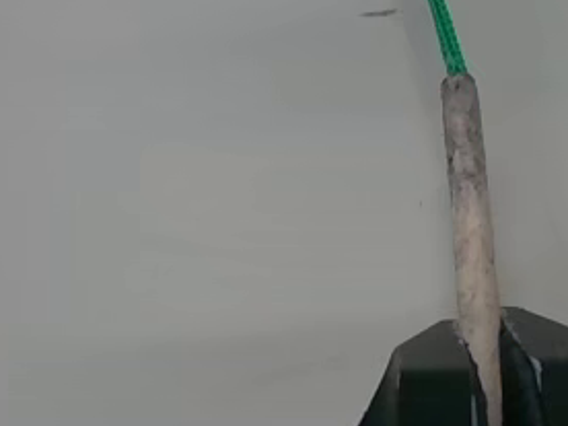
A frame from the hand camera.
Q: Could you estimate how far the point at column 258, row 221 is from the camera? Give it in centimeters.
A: about 11.7cm
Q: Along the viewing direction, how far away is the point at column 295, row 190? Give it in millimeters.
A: about 119mm
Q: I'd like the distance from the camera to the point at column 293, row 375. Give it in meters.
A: about 0.105m
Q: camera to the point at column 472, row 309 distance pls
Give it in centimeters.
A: about 9.2cm
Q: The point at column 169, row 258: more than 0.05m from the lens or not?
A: yes
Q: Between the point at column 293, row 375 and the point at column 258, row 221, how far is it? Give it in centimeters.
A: about 2.4cm
